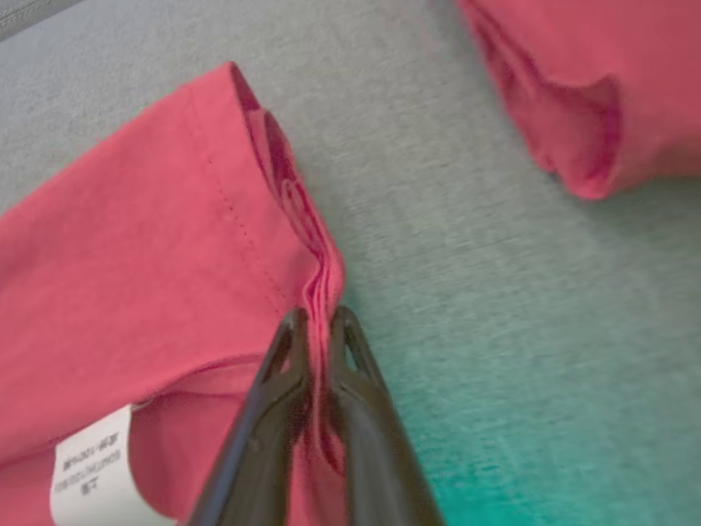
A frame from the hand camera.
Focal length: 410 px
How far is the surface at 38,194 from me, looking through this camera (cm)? ~12.0 centimeters
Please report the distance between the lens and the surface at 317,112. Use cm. ~14.7 centimeters
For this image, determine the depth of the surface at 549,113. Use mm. ~111 millimeters
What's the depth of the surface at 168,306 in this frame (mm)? ~111 millimeters
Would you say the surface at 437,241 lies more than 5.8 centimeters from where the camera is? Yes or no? Yes
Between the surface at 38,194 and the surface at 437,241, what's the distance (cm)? ~12.2 centimeters
